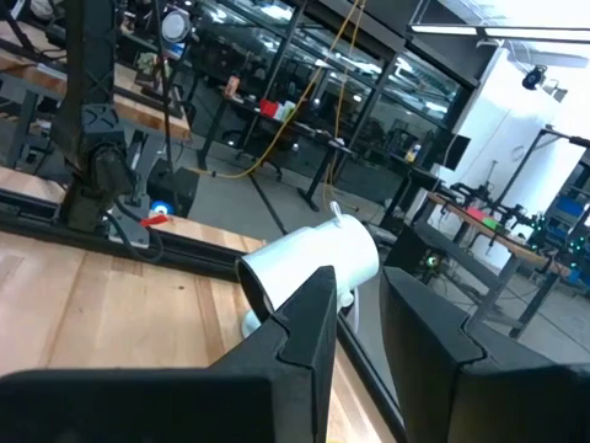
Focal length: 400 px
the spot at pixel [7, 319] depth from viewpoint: 38.3 centimeters
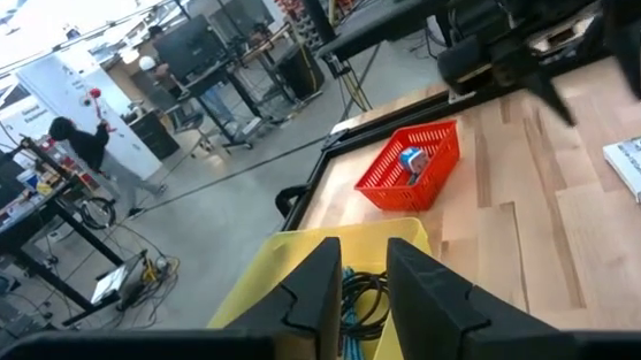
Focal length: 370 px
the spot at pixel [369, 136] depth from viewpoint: 77.6 centimeters
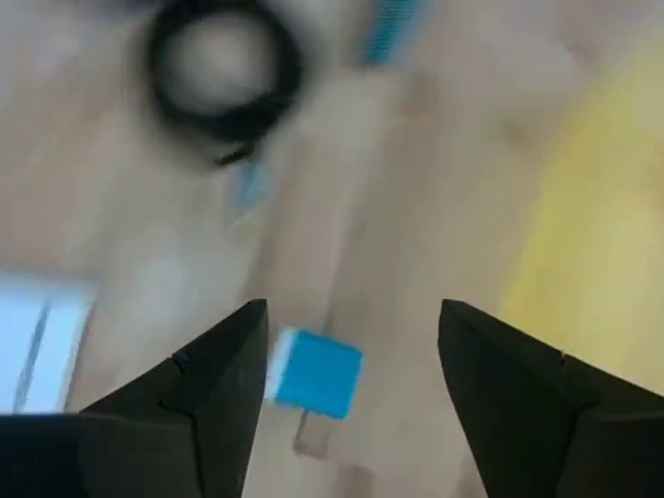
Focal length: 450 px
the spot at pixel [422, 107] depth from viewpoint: 26.0 centimeters
